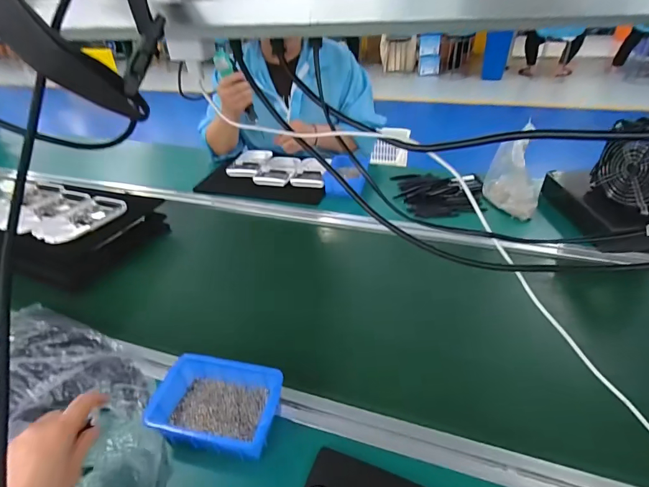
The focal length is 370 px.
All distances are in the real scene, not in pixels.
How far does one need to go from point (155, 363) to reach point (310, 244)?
396 millimetres

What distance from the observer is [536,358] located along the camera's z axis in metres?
0.554

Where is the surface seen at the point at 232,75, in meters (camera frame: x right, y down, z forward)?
(-0.220, -0.401, 0.886)

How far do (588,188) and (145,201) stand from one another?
93.2 centimetres

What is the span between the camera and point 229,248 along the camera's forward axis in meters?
0.812

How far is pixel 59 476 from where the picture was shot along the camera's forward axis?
0.344m

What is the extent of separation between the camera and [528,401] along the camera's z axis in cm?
56.3

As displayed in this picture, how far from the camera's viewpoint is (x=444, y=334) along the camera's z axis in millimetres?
682

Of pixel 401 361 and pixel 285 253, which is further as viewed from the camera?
pixel 285 253

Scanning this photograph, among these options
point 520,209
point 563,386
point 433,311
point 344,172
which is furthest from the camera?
point 344,172

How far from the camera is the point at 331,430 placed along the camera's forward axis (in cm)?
46.9

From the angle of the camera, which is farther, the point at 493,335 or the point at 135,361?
the point at 493,335

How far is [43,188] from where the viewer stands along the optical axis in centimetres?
84.9

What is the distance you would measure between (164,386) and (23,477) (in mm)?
154

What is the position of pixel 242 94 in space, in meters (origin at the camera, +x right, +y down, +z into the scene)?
(-0.199, -0.362, 0.904)

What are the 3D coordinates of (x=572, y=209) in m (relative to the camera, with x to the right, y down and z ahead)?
(0.540, -0.075, 0.810)

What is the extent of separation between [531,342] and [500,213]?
348 millimetres

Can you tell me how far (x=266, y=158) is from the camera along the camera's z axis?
1.074m

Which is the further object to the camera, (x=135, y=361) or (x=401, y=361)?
(x=401, y=361)

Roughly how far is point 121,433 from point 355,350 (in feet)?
1.461

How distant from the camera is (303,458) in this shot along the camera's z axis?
1.490ft

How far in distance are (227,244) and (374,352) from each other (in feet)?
1.269

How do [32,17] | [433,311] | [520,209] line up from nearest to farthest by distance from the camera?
[32,17], [433,311], [520,209]
